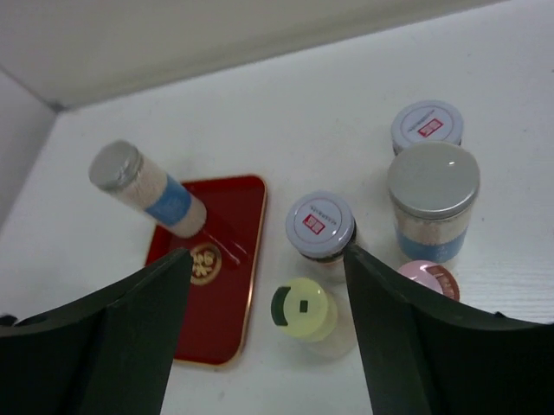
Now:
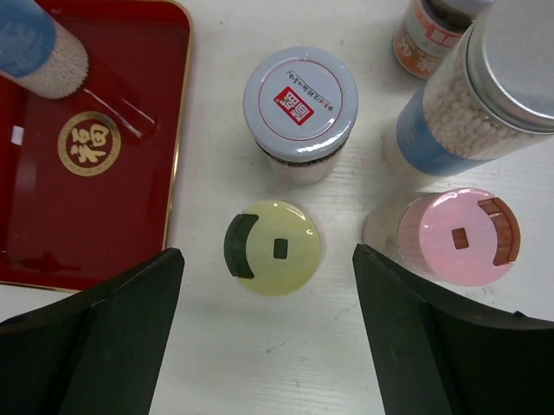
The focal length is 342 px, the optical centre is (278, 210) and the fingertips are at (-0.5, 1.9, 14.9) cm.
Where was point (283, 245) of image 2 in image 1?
[305, 304]
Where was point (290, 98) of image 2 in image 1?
[311, 220]
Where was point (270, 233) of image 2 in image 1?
[297, 297]
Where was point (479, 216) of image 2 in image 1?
[428, 277]
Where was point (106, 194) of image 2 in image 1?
[210, 295]
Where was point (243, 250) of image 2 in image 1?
[282, 308]
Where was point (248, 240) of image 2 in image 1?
[285, 302]
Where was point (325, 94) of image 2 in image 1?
[331, 215]
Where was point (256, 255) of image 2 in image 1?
[289, 311]
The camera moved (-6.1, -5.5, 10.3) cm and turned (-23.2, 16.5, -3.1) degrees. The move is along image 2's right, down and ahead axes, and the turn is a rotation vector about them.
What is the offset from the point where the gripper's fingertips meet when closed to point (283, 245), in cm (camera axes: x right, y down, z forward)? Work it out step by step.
Match in image 1: (305, 304)
Lens distortion: small
Without the rotation = (305, 304) rotated by (23.2, -16.5, 3.1) degrees = (203, 161)
Disparity in y = 161 − 245 = -84 px
Pixels from centre = 161 − 210 = -49 px
Depth = (focal length × move down − pixels from centre × move ahead) ÷ disparity = (342 × (-5.5) − (-49) × 10.3) ÷ (-84) = (-1881 − (-504.7)) ÷ (-84) = -1376.3 ÷ (-84) = 16.4 cm
Right of the camera = (x − centre x) × depth ÷ focal length = (283 − 278) × 16.4 ÷ 342 = 0.2 cm
Down from the camera = (y − centre y) × depth ÷ focal length = (245 − 210) × 16.4 ÷ 342 = 1.7 cm
Offset = (right, down, depth) − fingertips = (0.2, 1.7, 16.4) − (-0.5, 1.9, 14.9) = (0.7, -0.2, 1.5) cm
Between the fingers? maybe
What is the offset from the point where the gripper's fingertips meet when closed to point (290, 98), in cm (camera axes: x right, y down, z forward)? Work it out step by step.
Match in image 1: (311, 220)
Lens distortion: small
Without the rotation = (311, 220) rotated by (23.2, -16.5, 3.1) degrees = (212, 72)
Disparity in x = 212 − 290 = -78 px
Pixels from centre = 212 − 278 = -66 px
Depth = (focal length × move right − pixels from centre × move ahead) ÷ disparity = (342 × (-6.1) − (-66) × 10.3) ÷ (-78) = (-2086.2 − (-679.8)) ÷ (-78) = -1406.4 ÷ (-78) = 18.0 cm
Right of the camera = (x − centre x) × depth ÷ focal length = (290 − 278) × 18.0 ÷ 342 = 0.6 cm
Down from the camera = (y − centre y) × depth ÷ focal length = (98 − 210) × 18.0 ÷ 342 = -5.9 cm
Offset = (right, down, depth) − fingertips = (0.6, -5.9, 18.0) − (-0.5, 1.9, 14.9) = (1.1, -7.8, 3.1) cm
Between the fingers? no
